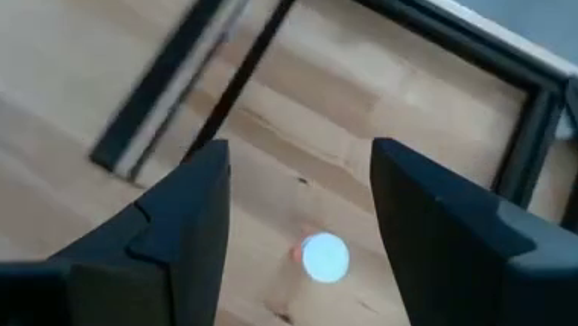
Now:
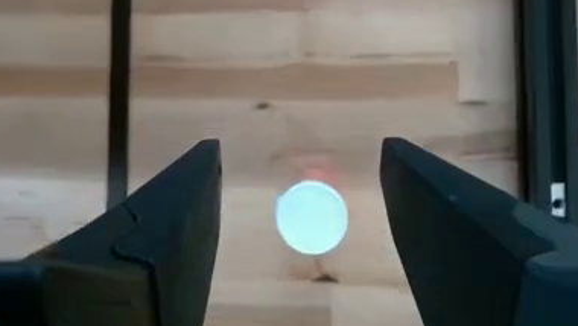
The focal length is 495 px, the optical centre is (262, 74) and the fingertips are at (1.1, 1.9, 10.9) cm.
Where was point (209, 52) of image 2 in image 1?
[288, 129]
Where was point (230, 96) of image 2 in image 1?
[285, 163]
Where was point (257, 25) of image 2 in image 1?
[326, 129]
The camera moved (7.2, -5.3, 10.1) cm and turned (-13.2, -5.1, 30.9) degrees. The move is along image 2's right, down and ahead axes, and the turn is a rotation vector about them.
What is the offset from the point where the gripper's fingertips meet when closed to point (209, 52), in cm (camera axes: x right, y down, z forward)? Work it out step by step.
Same point in image 1: (288, 129)
Lens distortion: small
Without the rotation = (288, 129) rotated by (13.2, 5.1, -30.9) degrees = (325, -14)
Shift in x = 325 - 209 = 116 px
Pixels from centre = 325 - 262 = 63 px
Depth = (focal length · move right - pixels from centre · move ahead) / shift = (495 · 7.2 - 63 · 10.1) / 116 = (3564 - 636.3) / 116 = 2927.7 / 116 = 25.2 cm
Right of the camera = (x - centre x) · depth / focal length = (209 - 262) · 25.2 / 495 = -2.7 cm
Down from the camera = (y - centre y) · depth / focal length = (52 - 74) · 25.2 / 495 = -1.1 cm
Offset = (right, down, depth) - fingertips = (-2.7, -1.1, 25.2) - (1.1, 1.9, 10.9) = (-3.8, -3.0, 14.3) cm
Between the fingers? no
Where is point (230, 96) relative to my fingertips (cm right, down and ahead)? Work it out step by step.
Same point in image 1: (285, 163)
Lens distortion: small
Without the rotation = (285, 163) rotated by (13.2, 5.1, -30.9) degrees = (340, 18)
Shift in x = 340 - 230 = 110 px
Pixels from centre = 340 - 262 = 78 px
Depth = (focal length · move right - pixels from centre · move ahead) / shift = (495 · 7.2 - 78 · 10.1) / 110 = (3564 - 787.8) / 110 = 2776.2 / 110 = 25.2 cm
Right of the camera = (x - centre x) · depth / focal length = (230 - 262) · 25.2 / 495 = -1.6 cm
Down from the camera = (y - centre y) · depth / focal length = (96 - 74) · 25.2 / 495 = 1.1 cm
Offset = (right, down, depth) - fingertips = (-1.6, 1.1, 25.2) - (1.1, 1.9, 10.9) = (-2.7, -0.8, 14.3) cm
Between the fingers? no
